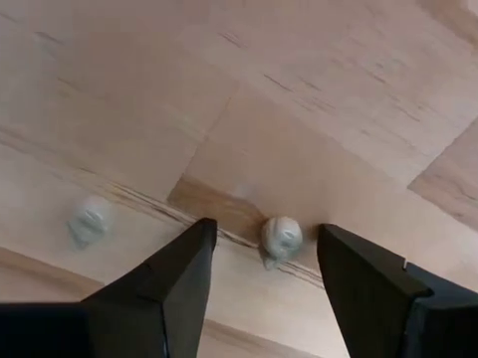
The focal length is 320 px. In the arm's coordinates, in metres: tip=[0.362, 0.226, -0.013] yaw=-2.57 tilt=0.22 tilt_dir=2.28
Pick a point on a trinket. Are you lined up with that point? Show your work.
Trinket: at (281, 236)
Going straight down, the gripper lands at: (269, 233)
Error right in the picture ≈ 0.002 m
Error up in the picture ≈ 0.007 m
Picture right, in the arm's axes = (cos(yaw), sin(yaw)) = (cos(-2.57), sin(-2.57)) = (-0.841, -0.541)
Picture up, in the arm's axes = (-sin(yaw), cos(yaw)) = (0.541, -0.841)
Move = error right * picture right + error up * picture up = 0.002 * (-0.841, -0.541) + 0.007 * (0.541, -0.841) = (0.002, -0.007) m
Target = tip + move = (0.362, 0.226) + (0.002, -0.007) = (0.364, 0.219) m
Distance to move = sqrt(0.002^2 + (-0.007)^2) = 0.007 m
Lined up (within 0.02 m)? 0.007 < 0.02, so yes
